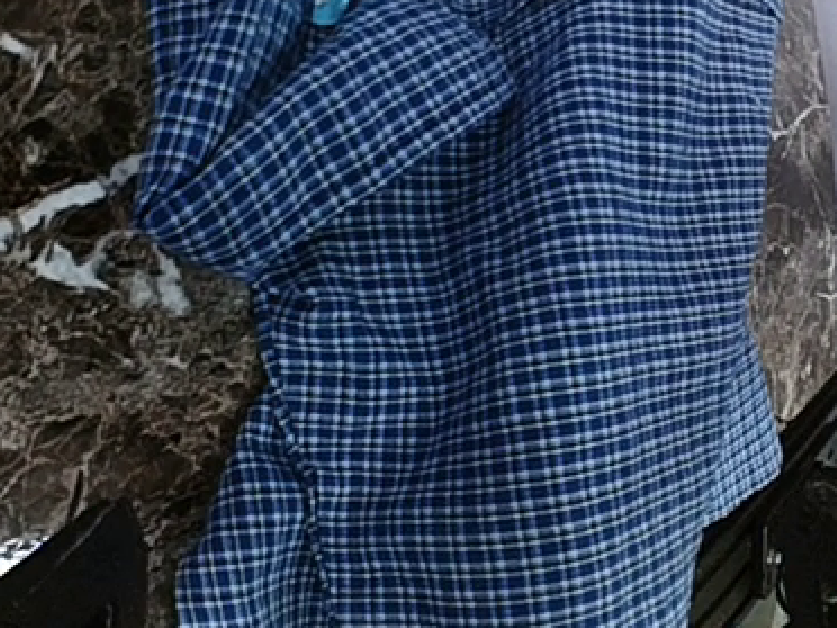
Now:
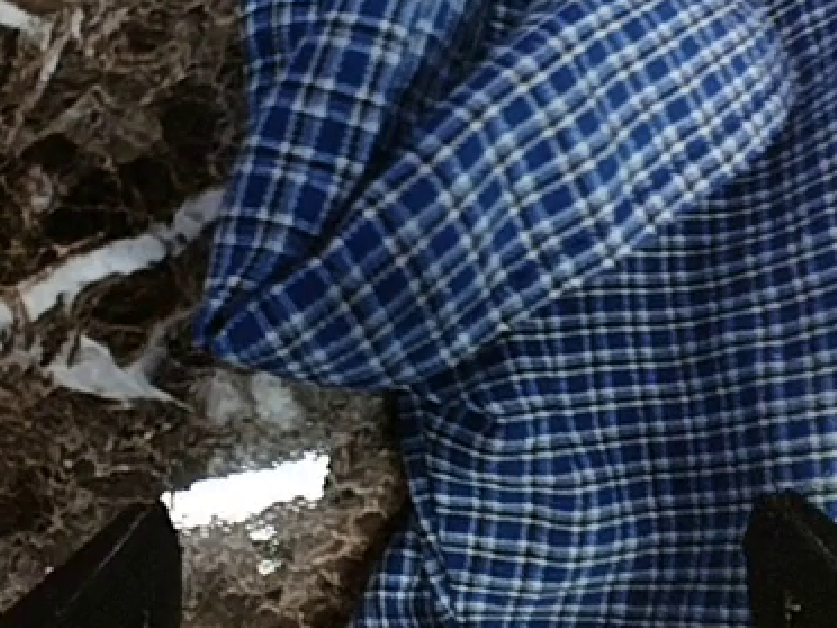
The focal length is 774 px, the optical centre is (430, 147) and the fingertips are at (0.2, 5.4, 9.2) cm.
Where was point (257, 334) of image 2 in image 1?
[166, 217]
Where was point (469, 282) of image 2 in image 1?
[287, 197]
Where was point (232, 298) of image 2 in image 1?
[153, 197]
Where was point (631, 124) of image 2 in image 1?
[384, 108]
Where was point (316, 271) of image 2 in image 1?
[198, 183]
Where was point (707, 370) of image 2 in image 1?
[455, 273]
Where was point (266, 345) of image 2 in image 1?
[171, 224]
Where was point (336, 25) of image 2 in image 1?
[207, 50]
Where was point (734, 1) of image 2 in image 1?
[465, 33]
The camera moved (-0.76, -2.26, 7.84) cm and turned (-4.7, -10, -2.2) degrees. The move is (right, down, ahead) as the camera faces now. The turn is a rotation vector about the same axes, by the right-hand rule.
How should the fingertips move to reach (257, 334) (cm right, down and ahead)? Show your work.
Match in image 1: (166, 217)
Lens distortion: small
Without the rotation = (166, 217) rotated by (4.7, 10, 2.2) degrees = (309, 144)
Parallax in y = 144 - 334 = -190 px
Pixels from centre = 144 - 147 = -3 px
Depth = (focal length * move down - pixels from centre * move ahead) / parallax = (774 * (-2.26) - (-3) * 7.84) / (-190) = (-1749.24 - (-23.52)) / (-190) = -1725.72 / (-190) = 9.1 cm
Right of the camera = (x - centre x) * depth / focal length = (257 - 430) * 9.1 / 774 = -2.0 cm
Down from the camera = (y - centre y) * depth / focal length = (334 - 147) * 9.1 / 774 = 2.2 cm
From the fingertips = (right, down, depth) - fingertips = (-2.0, 2.2, 9.1) - (0.2, 5.4, 9.2) = (-2.2, -3.2, -0.1) cm
If I closed now, would that point be between the fingertips? no
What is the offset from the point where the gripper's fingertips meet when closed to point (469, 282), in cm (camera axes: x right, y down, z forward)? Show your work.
Match in image 1: (287, 197)
Lens distortion: small
Without the rotation = (287, 197) rotated by (4.7, 10, 2.2) degrees = (423, 130)
Parallax in y = 130 - 282 = -152 px
Pixels from centre = 130 - 147 = -17 px
Depth = (focal length * move down - pixels from centre * move ahead) / parallax = (774 * (-2.26) - (-17) * 7.84) / (-152) = (-1749.24 - (-133.28)) / (-152) = -1615.96 / (-152) = 10.6 cm
Right of the camera = (x - centre x) * depth / focal length = (469 - 430) * 10.6 / 774 = 0.5 cm
Down from the camera = (y - centre y) * depth / focal length = (282 - 147) * 10.6 / 774 = 1.8 cm
From the fingertips = (right, down, depth) - fingertips = (0.5, 1.8, 10.6) - (0.2, 5.4, 9.2) = (0.3, -3.6, 1.4) cm
If I closed now, would that point be between the fingertips? no
